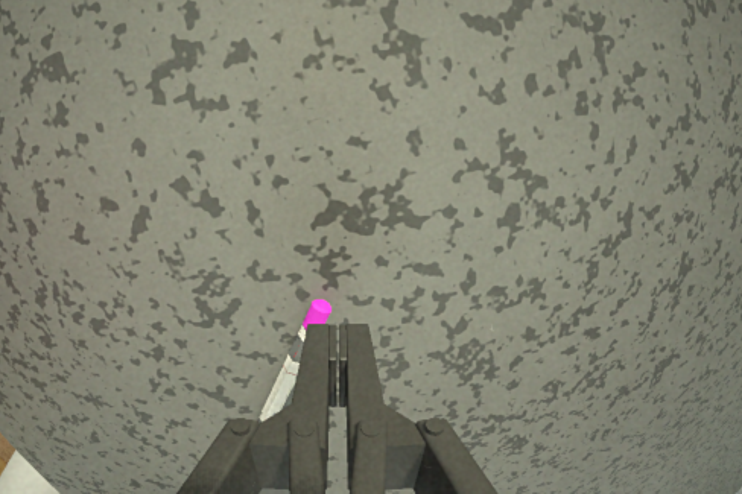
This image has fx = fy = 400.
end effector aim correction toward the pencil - 0.018 m to the left / 0.021 m down.
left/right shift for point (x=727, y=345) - 0.283 m to the right.
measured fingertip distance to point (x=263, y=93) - 0.086 m.
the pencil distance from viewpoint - 0.153 m.
